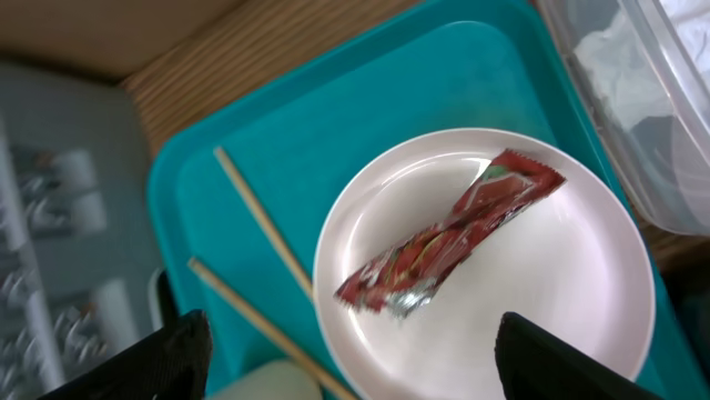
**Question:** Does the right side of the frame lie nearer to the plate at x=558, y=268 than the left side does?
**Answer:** yes

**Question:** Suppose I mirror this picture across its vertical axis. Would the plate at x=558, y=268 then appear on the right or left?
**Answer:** left

